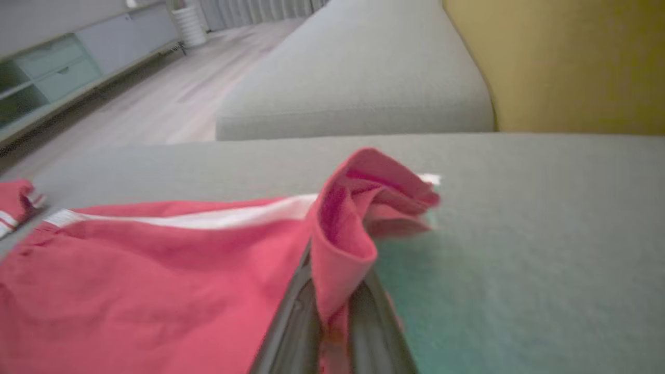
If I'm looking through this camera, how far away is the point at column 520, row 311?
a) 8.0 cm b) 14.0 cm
b) 14.0 cm
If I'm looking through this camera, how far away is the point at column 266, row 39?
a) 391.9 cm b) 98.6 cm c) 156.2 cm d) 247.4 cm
d) 247.4 cm
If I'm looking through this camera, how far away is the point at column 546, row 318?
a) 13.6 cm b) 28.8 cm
a) 13.6 cm
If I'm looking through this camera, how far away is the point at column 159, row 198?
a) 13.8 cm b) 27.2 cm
b) 27.2 cm
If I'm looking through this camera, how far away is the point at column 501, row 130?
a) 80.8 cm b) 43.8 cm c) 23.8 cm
b) 43.8 cm
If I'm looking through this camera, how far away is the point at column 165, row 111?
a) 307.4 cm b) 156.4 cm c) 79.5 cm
b) 156.4 cm
